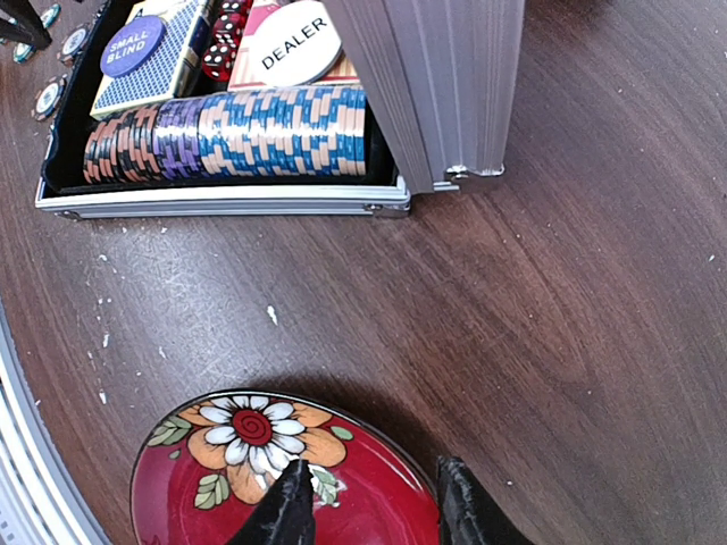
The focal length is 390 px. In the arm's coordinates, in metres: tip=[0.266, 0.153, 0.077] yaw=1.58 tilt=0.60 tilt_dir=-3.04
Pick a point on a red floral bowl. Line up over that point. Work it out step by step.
Red floral bowl: at (208, 464)
Spot straight below the gripper: (384, 432)
Offset right in the picture ≈ -0.083 m
Offset up in the picture ≈ -0.023 m
Picture right, in the arm's axes = (cos(yaw), sin(yaw)) = (cos(1.58), sin(1.58)) = (-0.009, 1.000)
Picture up, in the arm's axes = (-sin(yaw), cos(yaw)) = (-1.000, -0.009)
Move = offset right * picture right + offset up * picture up = -0.083 * (-0.009, 1.000) + (-0.023) * (-1.000, -0.009) = (0.024, -0.083) m
Goal = tip + move = (0.266, 0.153) + (0.024, -0.083) = (0.290, 0.070) m
Distance to move = sqrt(0.024^2 + (-0.083)^2) = 0.086 m
Already lined up (within 0.02 m)? 0.086 >= 0.02, so no
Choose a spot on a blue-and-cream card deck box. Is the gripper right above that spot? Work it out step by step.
Blue-and-cream card deck box: at (163, 78)
Spot straight below the gripper: (384, 432)
Offset right in the picture ≈ -0.111 m
Offset up in the picture ≈ 0.170 m
Picture right, in the arm's axes = (cos(yaw), sin(yaw)) = (cos(1.58), sin(1.58)) = (-0.009, 1.000)
Picture up, in the arm's axes = (-sin(yaw), cos(yaw)) = (-1.000, -0.009)
Move = offset right * picture right + offset up * picture up = -0.111 * (-0.009, 1.000) + 0.170 * (-1.000, -0.009) = (-0.169, -0.113) m
Goal = tip + move = (0.266, 0.153) + (-0.169, -0.113) = (0.097, 0.040) m
Distance to move = sqrt((-0.169)^2 + (-0.113)^2) = 0.203 m
Lined up (within 0.02 m)? 0.203 >= 0.02, so no
